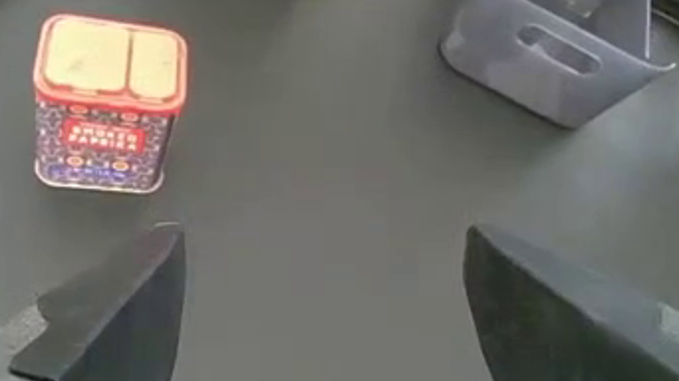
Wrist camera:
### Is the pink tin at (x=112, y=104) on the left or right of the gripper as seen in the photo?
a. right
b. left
b. left

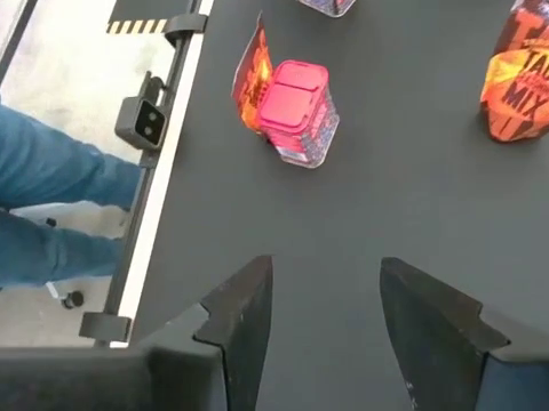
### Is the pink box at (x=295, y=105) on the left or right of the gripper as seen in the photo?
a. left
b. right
a. left

